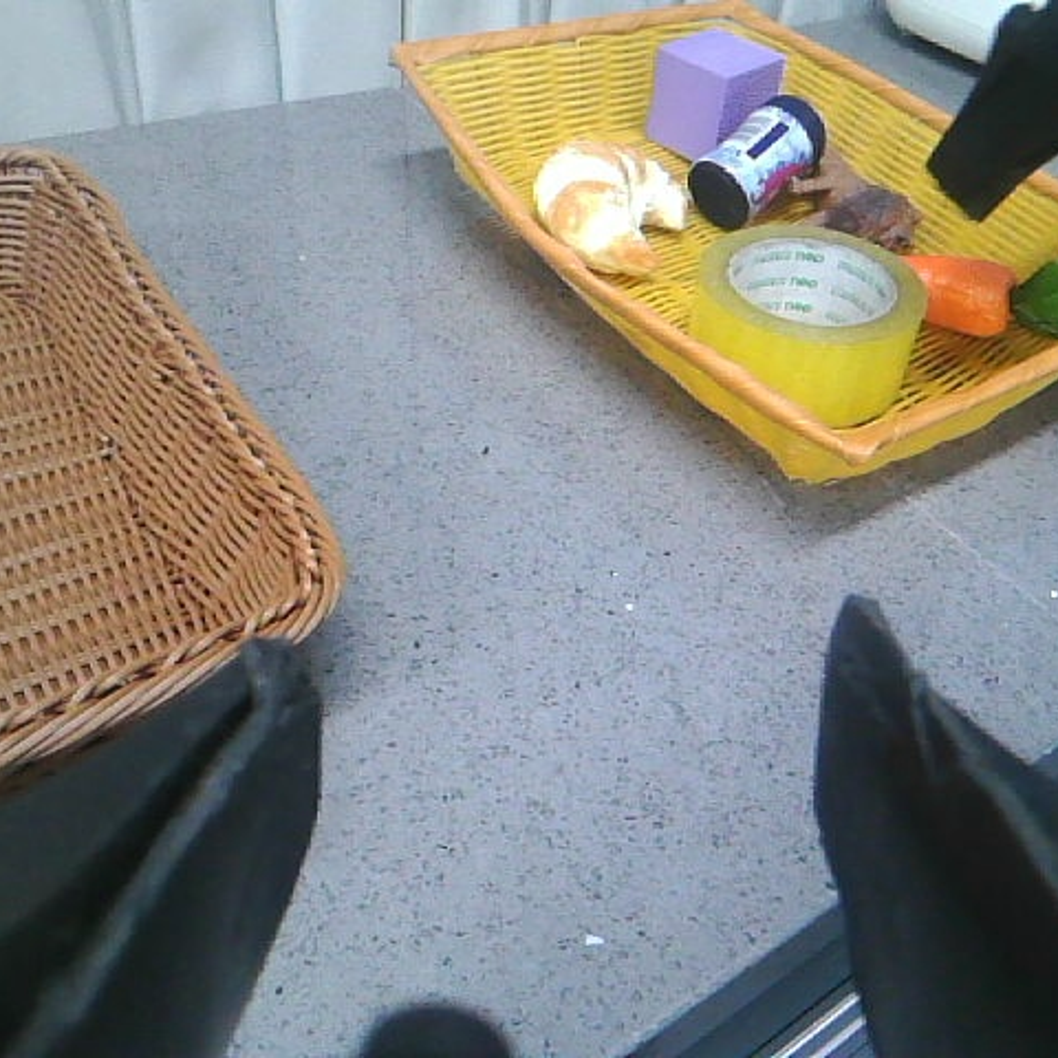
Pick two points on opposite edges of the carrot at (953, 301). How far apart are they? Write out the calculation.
Actual size ≈ 3.7 cm
Opposite edges: (949, 327), (962, 257)
Size in pixels = √((962 − 949)² + (327 − 257)²) = 71 px
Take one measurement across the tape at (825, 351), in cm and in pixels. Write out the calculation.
Actual size ≈ 10.2 cm
Opposite edges: (700, 284), (909, 354)
Size in pixels = √((909 − 700)² + (354 − 284)²) = 220 px
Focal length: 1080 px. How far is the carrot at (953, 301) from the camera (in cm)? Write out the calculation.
Depth = focal length × actual size / size in pixels = 1080 × 3.7 / 71 = 56.3 cm
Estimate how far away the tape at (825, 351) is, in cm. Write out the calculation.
Depth = focal length × actual size / size in pixels = 1080 × 10.2 / 220 = 50.1 cm
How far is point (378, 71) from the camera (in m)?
0.772
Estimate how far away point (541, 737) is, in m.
0.378
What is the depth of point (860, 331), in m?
0.491
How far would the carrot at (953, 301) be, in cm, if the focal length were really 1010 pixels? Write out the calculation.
Depth = focal length × actual size / size in pixels = 1010 × 3.7 / 71 = 52.6 cm
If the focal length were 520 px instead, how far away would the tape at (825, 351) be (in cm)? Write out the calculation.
Depth = focal length × actual size / size in pixels = 520 × 10.2 / 220 = 24.1 cm
